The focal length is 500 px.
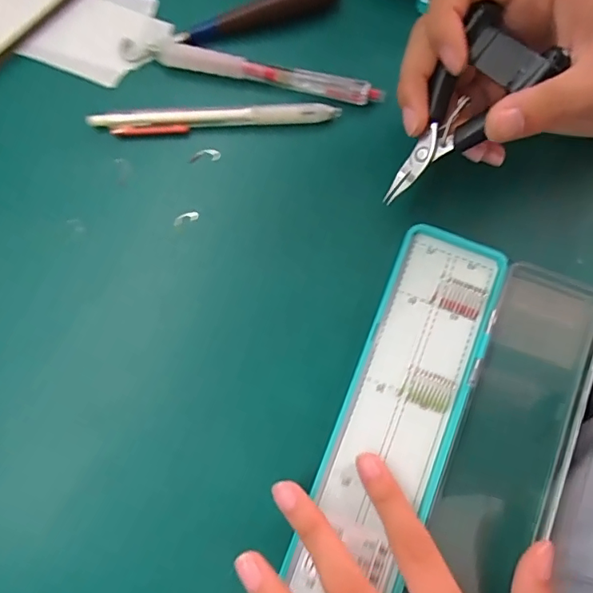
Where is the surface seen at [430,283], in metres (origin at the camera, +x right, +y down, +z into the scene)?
(0.073, -0.007, 0.274)

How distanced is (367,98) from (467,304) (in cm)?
13.3

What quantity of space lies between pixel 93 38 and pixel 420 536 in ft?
1.090

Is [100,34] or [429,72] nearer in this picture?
[429,72]

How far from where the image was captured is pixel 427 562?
0.729ft

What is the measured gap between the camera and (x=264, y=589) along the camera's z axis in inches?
8.06

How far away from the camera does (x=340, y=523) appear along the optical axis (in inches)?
9.71

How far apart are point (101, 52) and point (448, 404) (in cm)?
28.7

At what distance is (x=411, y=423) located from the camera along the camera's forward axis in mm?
256

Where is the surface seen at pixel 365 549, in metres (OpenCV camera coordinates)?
(0.033, 0.122, 0.242)

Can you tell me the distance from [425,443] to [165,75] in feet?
0.855

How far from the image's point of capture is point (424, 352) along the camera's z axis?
265 mm

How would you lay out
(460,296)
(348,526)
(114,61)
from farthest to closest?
(114,61)
(460,296)
(348,526)

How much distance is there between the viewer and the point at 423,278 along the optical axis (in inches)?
10.81

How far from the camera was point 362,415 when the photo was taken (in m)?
0.257

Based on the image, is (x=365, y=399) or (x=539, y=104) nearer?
(x=539, y=104)

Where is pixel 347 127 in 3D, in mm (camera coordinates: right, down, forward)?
(30, -101, 303)

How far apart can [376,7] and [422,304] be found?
18.6 cm

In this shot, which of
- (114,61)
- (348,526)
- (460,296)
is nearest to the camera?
(348,526)

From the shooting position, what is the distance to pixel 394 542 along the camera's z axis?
0.228 m

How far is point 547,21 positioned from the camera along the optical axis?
233mm

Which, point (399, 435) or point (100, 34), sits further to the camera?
point (100, 34)
